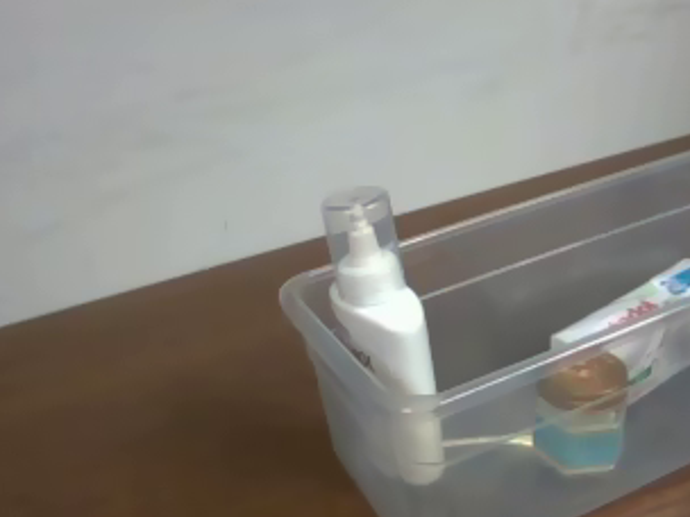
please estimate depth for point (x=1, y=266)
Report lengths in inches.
roughly 23.0 in
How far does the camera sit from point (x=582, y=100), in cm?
roughly 72.8 cm
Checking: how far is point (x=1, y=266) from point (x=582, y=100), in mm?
roughly 546 mm
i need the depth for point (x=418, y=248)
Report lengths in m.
roughly 0.379 m
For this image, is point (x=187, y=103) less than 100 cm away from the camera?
yep
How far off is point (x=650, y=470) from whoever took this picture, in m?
roughly 0.330 m
